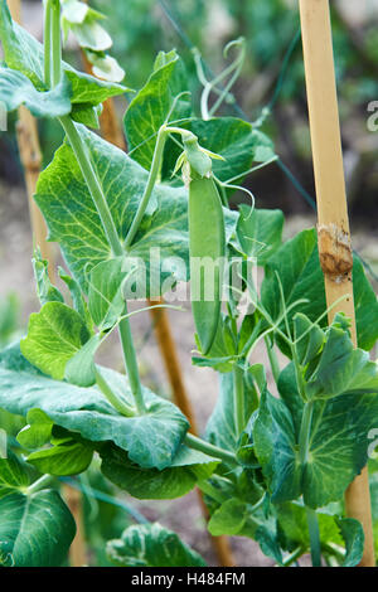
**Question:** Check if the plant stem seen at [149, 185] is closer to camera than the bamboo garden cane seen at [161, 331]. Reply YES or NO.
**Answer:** YES.

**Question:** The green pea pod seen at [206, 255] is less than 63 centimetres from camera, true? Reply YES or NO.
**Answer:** YES.

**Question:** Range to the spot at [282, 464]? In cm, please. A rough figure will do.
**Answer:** 44 centimetres.

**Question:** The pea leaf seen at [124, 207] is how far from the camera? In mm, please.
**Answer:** 439 millimetres.

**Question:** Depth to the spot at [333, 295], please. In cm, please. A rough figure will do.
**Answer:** 44 centimetres.

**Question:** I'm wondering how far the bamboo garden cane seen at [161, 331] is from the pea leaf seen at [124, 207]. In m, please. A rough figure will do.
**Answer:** 0.20 metres.

